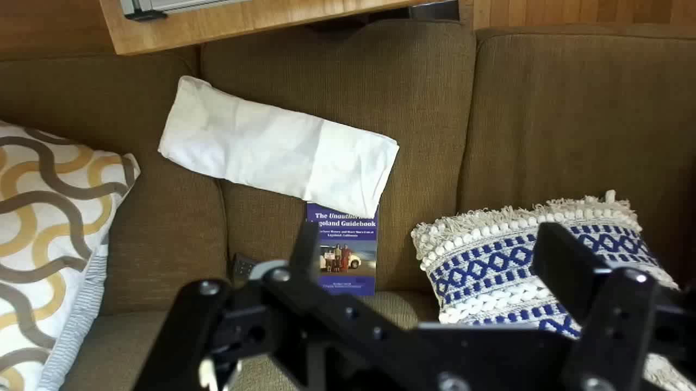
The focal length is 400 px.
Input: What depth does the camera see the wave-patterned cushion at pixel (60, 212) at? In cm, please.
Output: Roughly 71.8 centimetres.
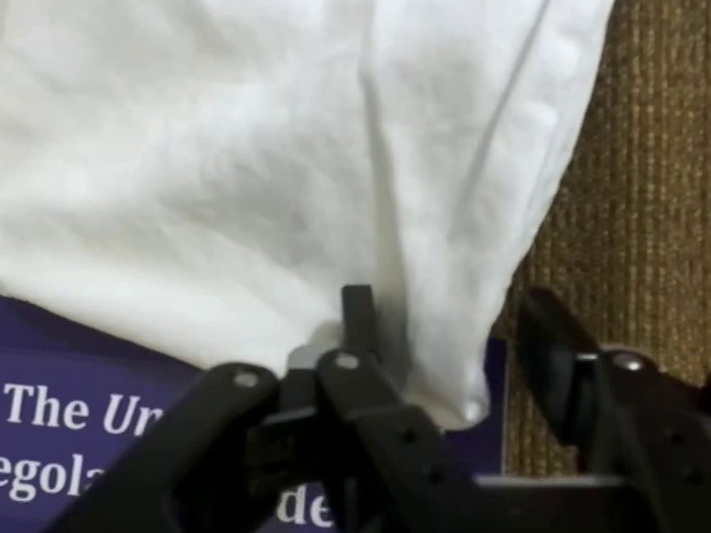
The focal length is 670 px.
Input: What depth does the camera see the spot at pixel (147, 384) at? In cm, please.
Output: Roughly 18.1 centimetres.
